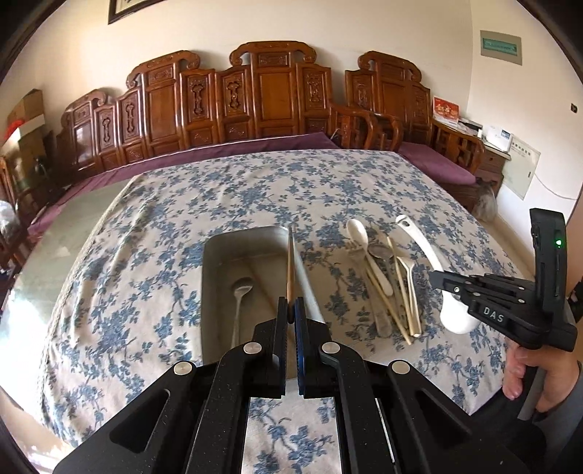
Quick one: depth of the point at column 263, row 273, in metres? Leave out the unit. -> 0.322
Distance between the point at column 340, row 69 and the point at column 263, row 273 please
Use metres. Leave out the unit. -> 1.455
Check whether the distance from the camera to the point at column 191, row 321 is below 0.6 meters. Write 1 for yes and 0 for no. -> 1
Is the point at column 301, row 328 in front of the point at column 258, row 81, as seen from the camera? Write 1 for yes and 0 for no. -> 1
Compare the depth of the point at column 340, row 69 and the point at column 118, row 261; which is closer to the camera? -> point at column 118, row 261
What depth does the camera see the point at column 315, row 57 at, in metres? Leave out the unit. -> 0.993
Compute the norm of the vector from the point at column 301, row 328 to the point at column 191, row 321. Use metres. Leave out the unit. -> 0.223
